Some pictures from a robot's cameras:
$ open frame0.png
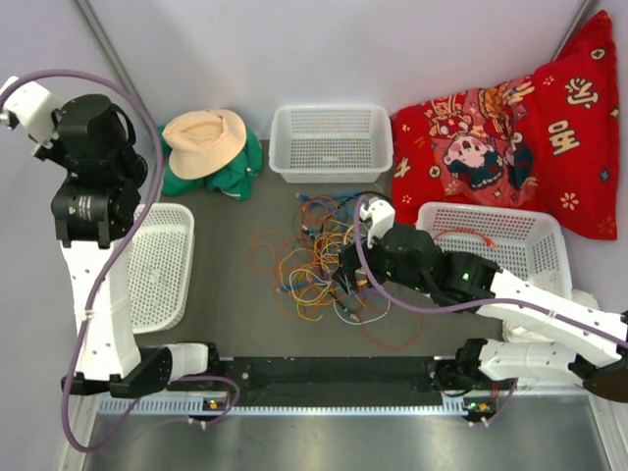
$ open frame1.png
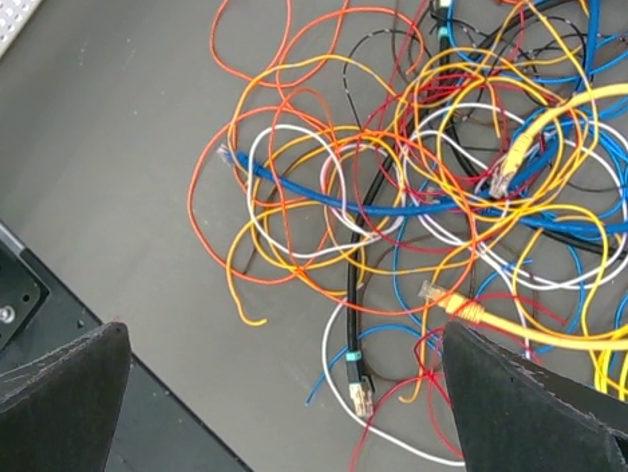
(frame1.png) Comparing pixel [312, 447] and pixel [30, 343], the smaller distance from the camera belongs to pixel [312, 447].
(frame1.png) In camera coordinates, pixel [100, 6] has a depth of 47 cm.
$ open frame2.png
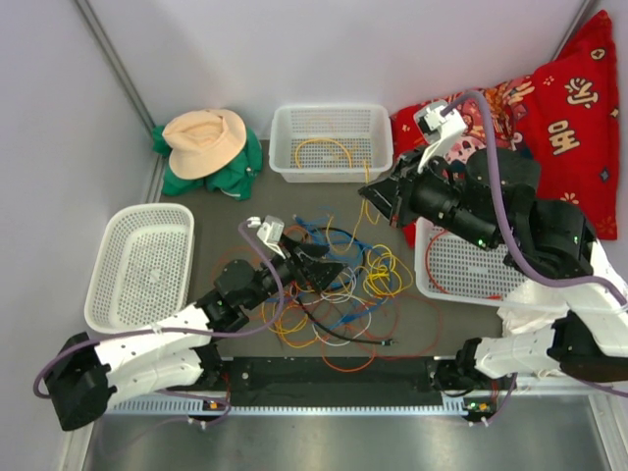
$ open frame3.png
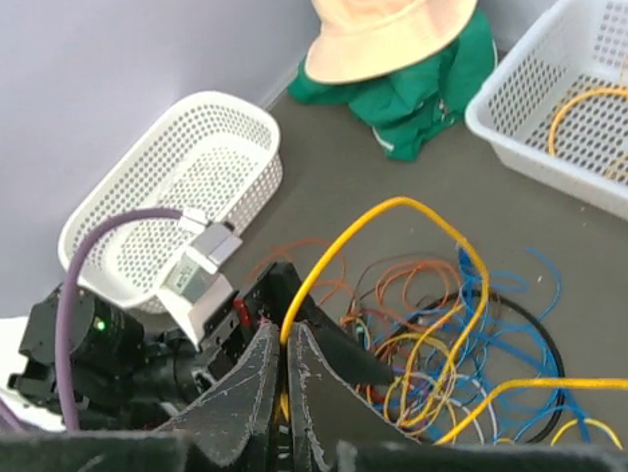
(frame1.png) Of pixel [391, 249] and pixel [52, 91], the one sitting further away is pixel [52, 91].
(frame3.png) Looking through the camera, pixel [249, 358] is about 11 cm away.
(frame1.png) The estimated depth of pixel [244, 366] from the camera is 38 cm.
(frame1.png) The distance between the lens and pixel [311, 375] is 37 cm.
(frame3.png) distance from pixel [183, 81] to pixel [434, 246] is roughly 48 cm
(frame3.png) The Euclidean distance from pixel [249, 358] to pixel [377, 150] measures 70 cm.
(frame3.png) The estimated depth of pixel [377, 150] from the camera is 79 cm.
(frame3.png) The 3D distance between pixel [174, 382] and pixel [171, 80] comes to 61 cm.
